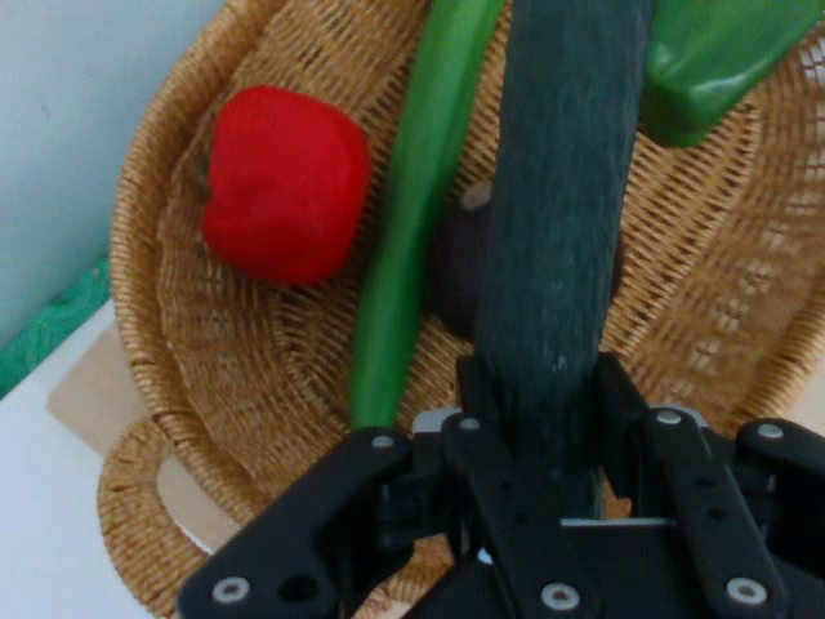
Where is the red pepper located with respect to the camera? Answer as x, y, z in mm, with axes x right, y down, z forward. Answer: (-50, -58, 320)
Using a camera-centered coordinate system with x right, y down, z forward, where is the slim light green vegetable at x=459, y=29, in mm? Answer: (21, -128, 357)
